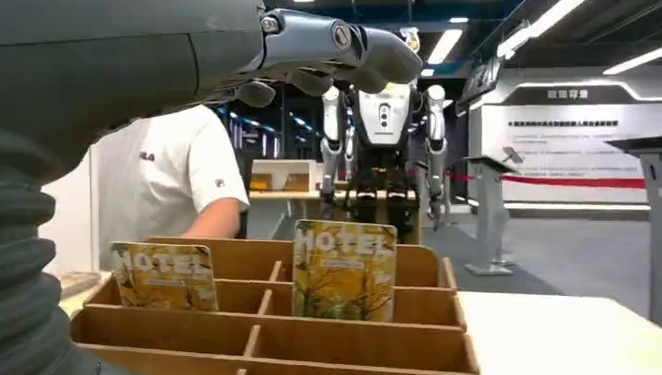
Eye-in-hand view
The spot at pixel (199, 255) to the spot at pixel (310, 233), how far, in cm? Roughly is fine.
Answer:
5
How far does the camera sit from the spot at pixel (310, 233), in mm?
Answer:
196
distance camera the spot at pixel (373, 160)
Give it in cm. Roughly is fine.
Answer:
218
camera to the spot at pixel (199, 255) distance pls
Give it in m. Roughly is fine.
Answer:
0.18
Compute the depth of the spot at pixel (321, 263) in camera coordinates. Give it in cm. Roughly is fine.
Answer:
20
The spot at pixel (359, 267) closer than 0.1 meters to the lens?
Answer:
no
